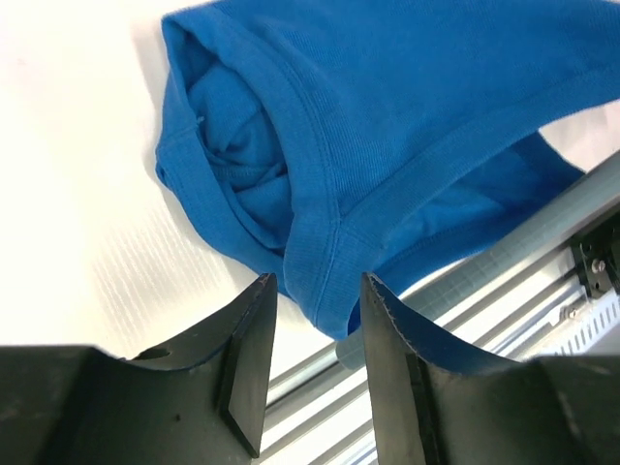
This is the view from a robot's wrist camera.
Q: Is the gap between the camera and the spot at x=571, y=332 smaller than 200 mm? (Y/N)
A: N
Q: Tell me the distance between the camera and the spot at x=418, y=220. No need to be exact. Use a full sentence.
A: The depth of the spot at x=418, y=220 is 238 mm.
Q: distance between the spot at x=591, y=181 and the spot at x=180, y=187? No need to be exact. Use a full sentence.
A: The Euclidean distance from the spot at x=591, y=181 to the spot at x=180, y=187 measures 188 mm.
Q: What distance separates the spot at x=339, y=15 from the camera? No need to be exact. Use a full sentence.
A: In camera coordinates, the spot at x=339, y=15 has a depth of 208 mm.
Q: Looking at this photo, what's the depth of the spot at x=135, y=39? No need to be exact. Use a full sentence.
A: The distance between the camera and the spot at x=135, y=39 comes out to 199 mm.
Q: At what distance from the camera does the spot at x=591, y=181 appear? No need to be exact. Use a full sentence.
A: From the lens, the spot at x=591, y=181 is about 142 mm away.
